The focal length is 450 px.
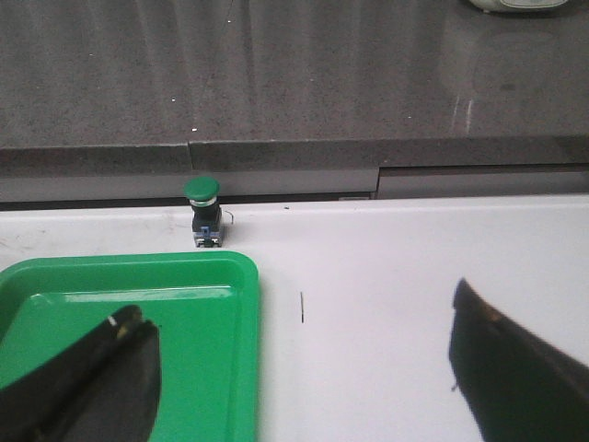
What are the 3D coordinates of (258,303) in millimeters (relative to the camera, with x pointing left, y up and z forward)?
(31, -87, 423)

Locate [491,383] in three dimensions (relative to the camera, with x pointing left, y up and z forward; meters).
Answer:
(-0.041, -0.036, 0.095)

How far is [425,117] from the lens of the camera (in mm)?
554

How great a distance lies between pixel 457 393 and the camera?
0.381 m

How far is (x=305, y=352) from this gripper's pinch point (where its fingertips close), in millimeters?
311

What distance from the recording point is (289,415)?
369mm

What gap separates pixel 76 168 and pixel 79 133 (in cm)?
4.1

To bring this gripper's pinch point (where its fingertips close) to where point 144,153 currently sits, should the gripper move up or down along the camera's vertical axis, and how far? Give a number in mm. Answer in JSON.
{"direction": "up", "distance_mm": 97}

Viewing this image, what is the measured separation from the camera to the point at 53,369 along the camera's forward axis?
0.271 ft

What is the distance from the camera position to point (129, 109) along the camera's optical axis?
22.75 inches

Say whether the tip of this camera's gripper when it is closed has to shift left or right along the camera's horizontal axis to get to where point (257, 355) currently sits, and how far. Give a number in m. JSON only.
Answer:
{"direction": "left", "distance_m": 0.032}

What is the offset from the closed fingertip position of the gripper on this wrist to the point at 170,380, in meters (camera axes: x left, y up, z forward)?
(0.107, -0.114, 0.275)

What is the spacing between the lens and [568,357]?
8.4cm

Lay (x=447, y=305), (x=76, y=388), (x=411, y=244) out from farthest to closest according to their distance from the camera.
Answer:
1. (x=411, y=244)
2. (x=447, y=305)
3. (x=76, y=388)

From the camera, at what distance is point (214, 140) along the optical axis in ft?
1.699

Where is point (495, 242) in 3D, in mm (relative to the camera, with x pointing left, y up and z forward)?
(-231, -36, 516)

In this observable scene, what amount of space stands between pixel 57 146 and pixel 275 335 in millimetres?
323

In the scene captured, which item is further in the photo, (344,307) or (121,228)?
(121,228)

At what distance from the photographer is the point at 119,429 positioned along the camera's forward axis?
9.6 centimetres

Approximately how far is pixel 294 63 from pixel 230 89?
0.123 m

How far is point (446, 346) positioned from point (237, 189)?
30.5 centimetres

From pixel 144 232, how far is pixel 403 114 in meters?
0.345

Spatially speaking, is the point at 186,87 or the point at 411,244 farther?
the point at 186,87

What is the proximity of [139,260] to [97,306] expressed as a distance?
0.060 metres

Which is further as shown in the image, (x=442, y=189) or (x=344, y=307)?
(x=442, y=189)

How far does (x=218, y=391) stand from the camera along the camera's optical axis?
0.383m

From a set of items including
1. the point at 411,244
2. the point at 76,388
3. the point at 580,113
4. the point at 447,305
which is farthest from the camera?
the point at 580,113
